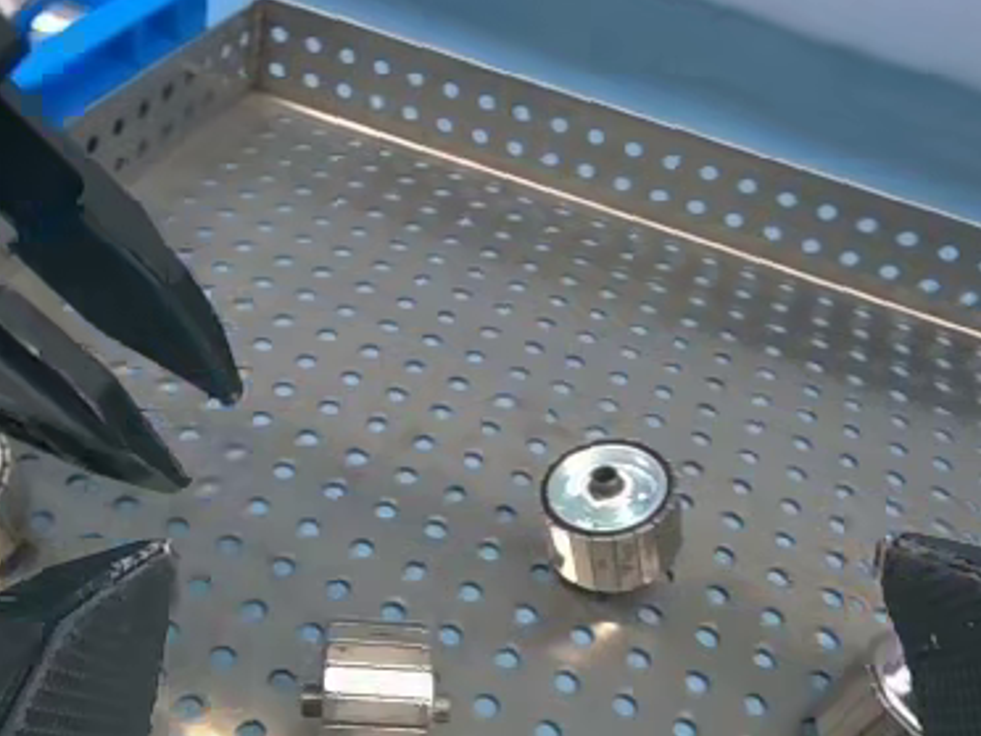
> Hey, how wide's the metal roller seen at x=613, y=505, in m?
Somewhere near 0.034 metres.
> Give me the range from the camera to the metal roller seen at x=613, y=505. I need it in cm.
Estimated at 27.1 centimetres.
